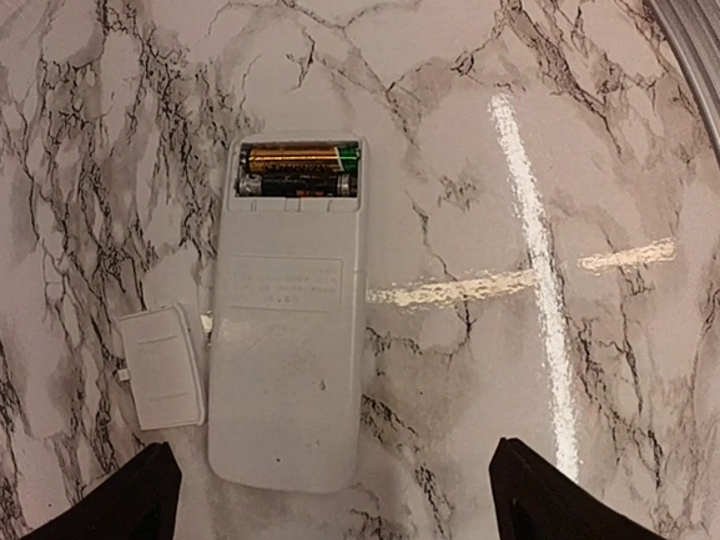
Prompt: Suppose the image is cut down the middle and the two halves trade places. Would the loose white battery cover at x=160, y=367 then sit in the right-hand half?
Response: yes

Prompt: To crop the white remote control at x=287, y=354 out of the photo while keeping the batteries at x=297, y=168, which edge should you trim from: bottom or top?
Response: bottom

